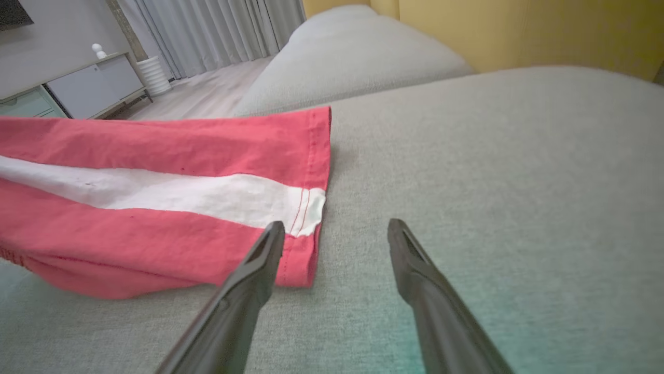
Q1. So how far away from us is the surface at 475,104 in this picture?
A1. 0.263 meters

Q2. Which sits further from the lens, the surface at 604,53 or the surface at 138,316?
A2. the surface at 604,53

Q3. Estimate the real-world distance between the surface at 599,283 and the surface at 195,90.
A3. 3.119 meters

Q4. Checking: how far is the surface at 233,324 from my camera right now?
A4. 0.067 meters

